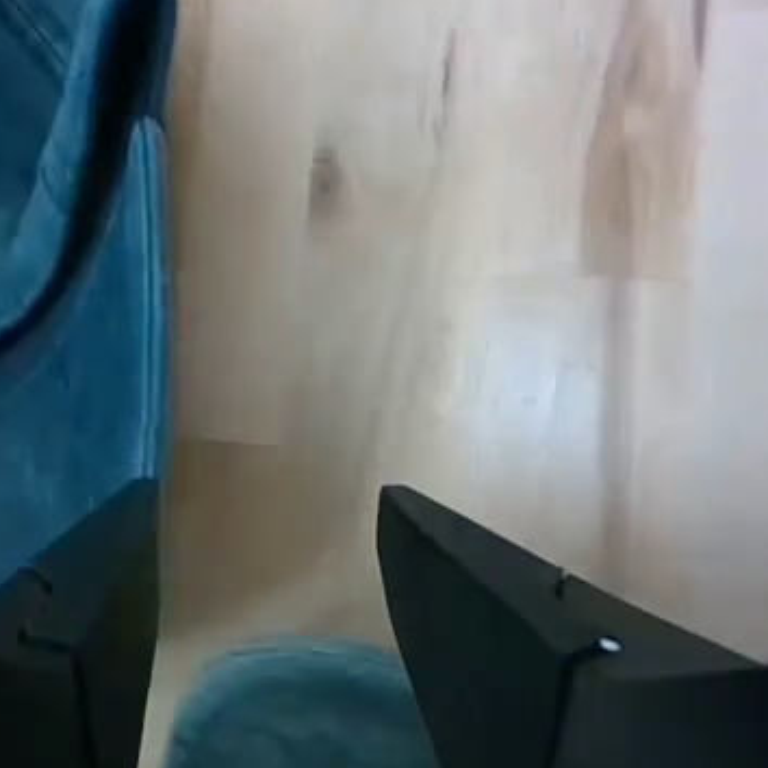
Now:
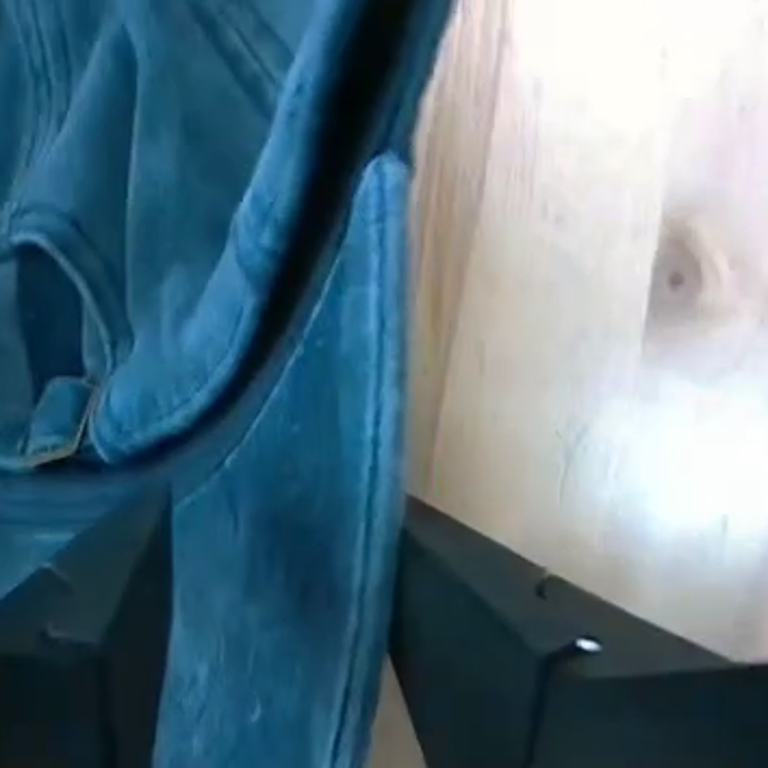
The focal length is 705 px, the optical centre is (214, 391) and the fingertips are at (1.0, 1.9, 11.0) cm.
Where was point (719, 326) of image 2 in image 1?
[351, 219]
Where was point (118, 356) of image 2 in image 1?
out of view
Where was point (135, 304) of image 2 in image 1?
out of view
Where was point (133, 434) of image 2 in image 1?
out of view
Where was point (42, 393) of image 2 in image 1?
out of view
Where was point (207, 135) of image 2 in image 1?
[3, 92]
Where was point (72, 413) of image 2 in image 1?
out of view
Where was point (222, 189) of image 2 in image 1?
[23, 136]
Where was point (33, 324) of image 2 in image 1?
out of view
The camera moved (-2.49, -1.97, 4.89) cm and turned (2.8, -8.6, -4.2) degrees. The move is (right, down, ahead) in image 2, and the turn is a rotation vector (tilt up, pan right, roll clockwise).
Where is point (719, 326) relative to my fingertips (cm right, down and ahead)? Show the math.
In image 1: (351, 219)
Lens distortion: small
With the camera's turn undone = (351, 219) rotated by (-2.8, 8.6, 4.2) degrees = (474, 263)
Disparity in x = 474 - 719 = -245 px
Pixels from centre = 474 - 214 = 260 px
Depth = (focal length × move right - pixels from centre × move ahead) / disparity = (705 × (-2.49) - 260 × 4.89) / (-245) = (-1755.45 - 1271.4) / (-245) = -3026.85 / (-245) = 12.4 cm
Right of the camera = (x - centre x) × depth / focal length = (719 - 214) × 12.4 / 705 = 8.9 cm
Down from the camera = (y - centre y) × depth / focal length = (326 - 391) × 12.4 / 705 = -1.1 cm
From the fingertips = (right, down, depth) - fingertips = (8.9, -1.1, 12.4) - (1.0, 1.9, 11.0) = (7.9, -3.0, 1.4) cm
Would the fingertips close on that exact spot? no
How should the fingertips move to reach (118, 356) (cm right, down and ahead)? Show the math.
In image 1: out of view, so can't triangulate
Depth by eye ≈ 13.7 cm
Right of the camera = (x - centre x) × depth / focal length = (118 - 214) × 13.7 / 705 = -1.9 cm
Down from the camera = (y - centre y) × depth / focal length = (356 - 391) × 13.7 / 705 = -0.7 cm
From the fingertips = (right, down, depth) - fingertips = (-1.9, -0.7, 13.7) - (1.0, 1.9, 11.0) = (-2.9, -2.6, 2.7) cm
Would the fingertips close on that exact spot? no
